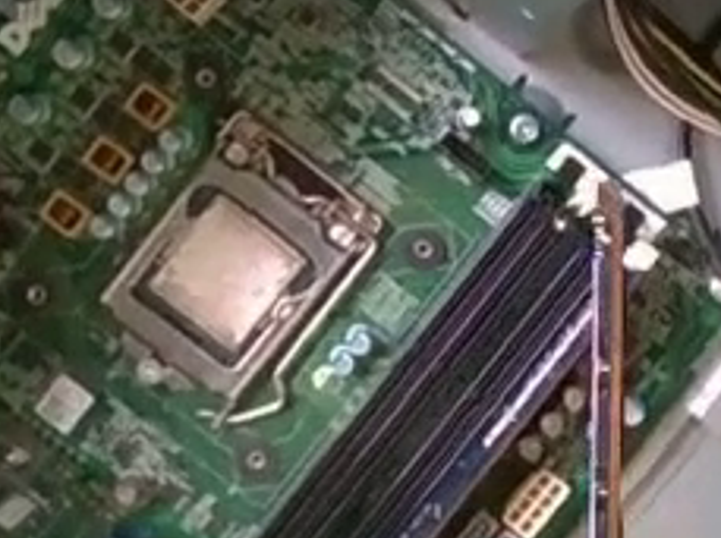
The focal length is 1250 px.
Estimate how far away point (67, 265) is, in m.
0.338
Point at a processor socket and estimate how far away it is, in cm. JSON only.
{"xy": [262, 243], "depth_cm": 33.7}
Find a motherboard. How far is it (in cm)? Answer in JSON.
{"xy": [108, 388], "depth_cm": 34.2}
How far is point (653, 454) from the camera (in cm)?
36.5
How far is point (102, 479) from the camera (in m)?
0.341
